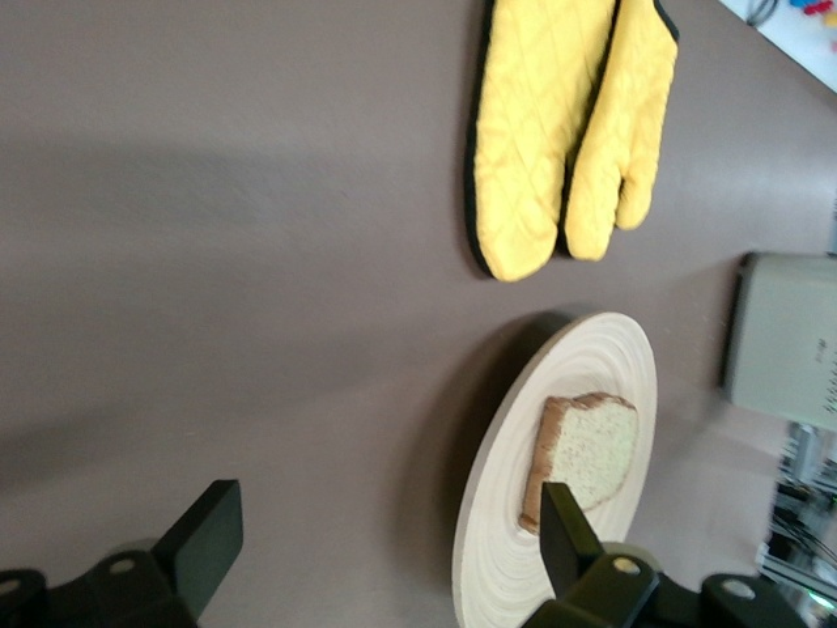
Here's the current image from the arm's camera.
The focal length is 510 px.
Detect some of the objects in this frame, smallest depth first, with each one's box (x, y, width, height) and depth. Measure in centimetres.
yellow oven mitt: [466, 0, 149, 281], 33.5 cm
white round plate: [453, 313, 204, 315], 39.2 cm
yellow oven mitt: [565, 0, 112, 260], 40.3 cm
white bread slice: [519, 392, 119, 142], 40.4 cm
gray plastic box: [725, 254, 112, 176], 74.9 cm

